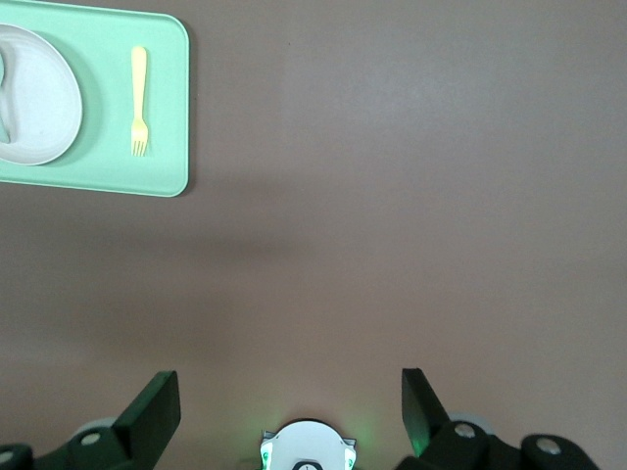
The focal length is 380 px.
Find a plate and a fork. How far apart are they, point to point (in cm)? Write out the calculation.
Plate: at (40, 92), depth ≈ 57.5 cm
Fork: at (138, 54), depth ≈ 55.6 cm
Gap in the image plane ≈ 16.6 cm
Depth gap = 57.5 − 55.6 = 1.9 cm
Total distance = √(gap in the image plane² + depth gap²) = √(16.6² + 1.9²) = 16.7 cm
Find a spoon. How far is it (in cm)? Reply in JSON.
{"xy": [3, 129], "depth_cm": 59.0}
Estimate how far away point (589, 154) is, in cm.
58.2
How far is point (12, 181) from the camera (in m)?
0.61
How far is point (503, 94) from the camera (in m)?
0.56
